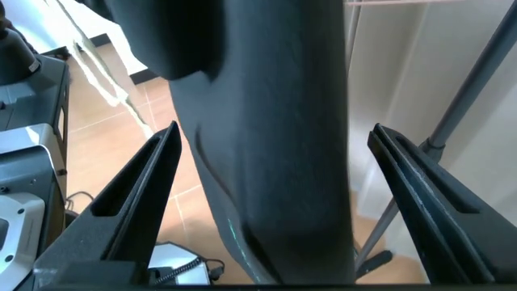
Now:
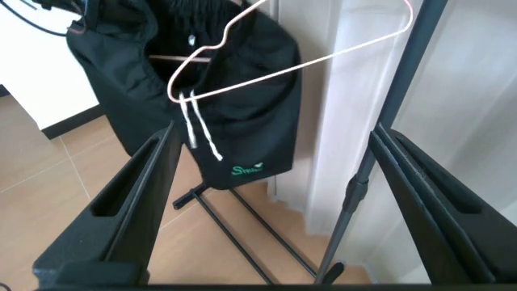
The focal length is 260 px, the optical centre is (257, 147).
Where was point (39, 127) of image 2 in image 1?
[128, 72]
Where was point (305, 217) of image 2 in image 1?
[359, 198]
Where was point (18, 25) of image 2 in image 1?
out of view
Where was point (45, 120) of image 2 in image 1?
[133, 66]
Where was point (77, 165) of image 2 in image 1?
[153, 109]
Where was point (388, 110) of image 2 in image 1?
[496, 44]
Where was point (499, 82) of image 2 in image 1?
out of view
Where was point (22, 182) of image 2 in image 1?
[110, 117]
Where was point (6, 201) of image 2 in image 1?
[98, 131]
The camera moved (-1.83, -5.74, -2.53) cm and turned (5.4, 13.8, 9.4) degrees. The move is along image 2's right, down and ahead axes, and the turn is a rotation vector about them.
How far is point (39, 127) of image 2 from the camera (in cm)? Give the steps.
In image 1: (128, 72)
Lens distortion: small
Without the rotation = (128, 72) rotated by (-5.4, -13.8, -9.4) degrees = (31, 118)
Shift in y = 118 - 127 = -9 px, too small to triangulate
Depth ≈ 177.9 cm
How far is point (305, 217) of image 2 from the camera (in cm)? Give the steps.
In image 1: (359, 198)
Lens distortion: small
Without the rotation = (359, 198) rotated by (-5.4, -13.8, -9.4) degrees = (302, 208)
Shift in y = 208 - 217 = -9 px, too small to triangulate
Depth ≈ 130.1 cm
